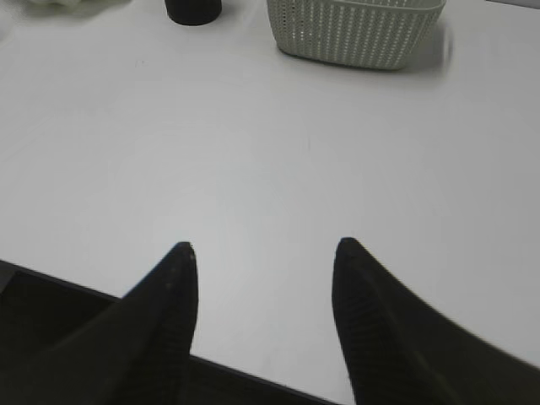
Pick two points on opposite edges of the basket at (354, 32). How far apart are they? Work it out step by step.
Physical span: about 17.9 cm
Edges: (273, 35), (428, 35)
Span in pixels = 428 - 273 = 155 px
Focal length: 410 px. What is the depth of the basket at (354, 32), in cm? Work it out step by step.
Distance = focal length * physical span / span in pixels = 410 * 17.9 / 155 = 47.3 cm
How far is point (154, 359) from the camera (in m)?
0.080
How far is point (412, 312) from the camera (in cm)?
8.1
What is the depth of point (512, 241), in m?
0.376
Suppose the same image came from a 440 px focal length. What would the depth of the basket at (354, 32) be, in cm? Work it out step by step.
Distance = focal length * physical span / span in pixels = 440 * 17.9 / 155 = 50.8 cm
